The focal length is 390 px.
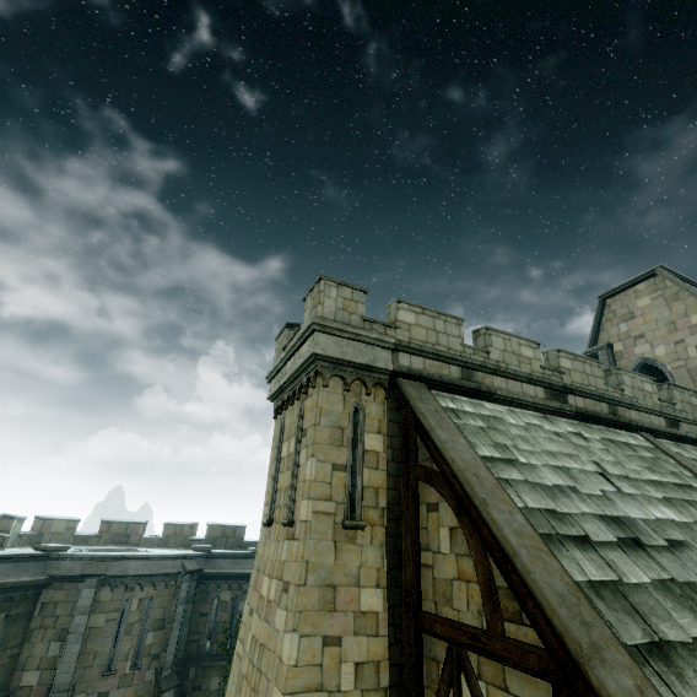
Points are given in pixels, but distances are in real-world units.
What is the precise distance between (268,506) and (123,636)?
1259 centimetres

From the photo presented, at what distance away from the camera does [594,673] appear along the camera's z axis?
4.16 m

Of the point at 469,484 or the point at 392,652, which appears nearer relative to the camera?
the point at 469,484

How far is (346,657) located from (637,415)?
39.2 feet

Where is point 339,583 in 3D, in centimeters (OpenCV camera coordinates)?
(-15, 436, 732)

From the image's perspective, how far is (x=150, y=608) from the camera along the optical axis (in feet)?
58.3

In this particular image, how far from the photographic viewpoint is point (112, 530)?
989 inches

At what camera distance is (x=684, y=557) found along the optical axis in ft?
23.3

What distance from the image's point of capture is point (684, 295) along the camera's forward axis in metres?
17.4

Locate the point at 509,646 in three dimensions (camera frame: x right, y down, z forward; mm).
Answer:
(2221, 4082, 5329)

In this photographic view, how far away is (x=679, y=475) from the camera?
10.8m

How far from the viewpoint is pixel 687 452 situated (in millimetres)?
13071

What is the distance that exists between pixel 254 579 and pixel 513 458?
6724mm

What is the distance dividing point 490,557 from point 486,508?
747mm

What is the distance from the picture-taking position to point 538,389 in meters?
11.3

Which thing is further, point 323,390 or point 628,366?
point 628,366

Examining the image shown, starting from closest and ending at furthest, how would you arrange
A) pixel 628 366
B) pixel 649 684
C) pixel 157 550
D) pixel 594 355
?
1. pixel 649 684
2. pixel 628 366
3. pixel 594 355
4. pixel 157 550

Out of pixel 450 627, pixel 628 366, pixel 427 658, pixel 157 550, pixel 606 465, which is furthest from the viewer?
pixel 157 550

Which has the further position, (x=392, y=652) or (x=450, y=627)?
(x=392, y=652)

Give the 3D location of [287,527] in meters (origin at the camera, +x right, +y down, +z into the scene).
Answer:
(-1.22, 3.68, 8.15)

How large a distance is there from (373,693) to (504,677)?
262cm

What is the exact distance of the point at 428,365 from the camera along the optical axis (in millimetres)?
9883

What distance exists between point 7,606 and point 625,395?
77.8ft
